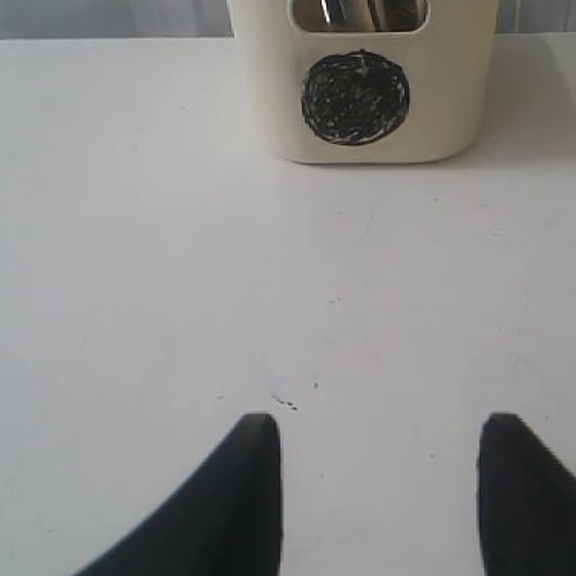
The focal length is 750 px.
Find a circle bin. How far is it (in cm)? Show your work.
Pixel: (359, 49)
Edge pixels: (241, 49), (492, 49)
Size in the image = 492 - 241 = 251 px
True size ≈ 15.4 cm
Depth = focal length * true size / size in the image = 750 * 15.4 / 251 = 46.0 cm
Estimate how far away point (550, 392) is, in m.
0.34
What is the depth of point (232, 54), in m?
0.66
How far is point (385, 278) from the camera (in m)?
0.41
